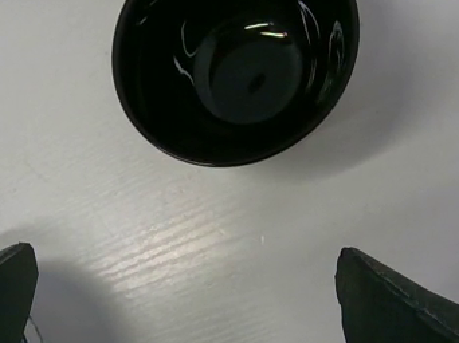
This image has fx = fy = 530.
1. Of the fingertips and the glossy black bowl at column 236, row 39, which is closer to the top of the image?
the glossy black bowl at column 236, row 39
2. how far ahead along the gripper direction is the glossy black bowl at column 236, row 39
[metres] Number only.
0.157
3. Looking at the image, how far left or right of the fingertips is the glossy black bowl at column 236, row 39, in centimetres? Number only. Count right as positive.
2.2
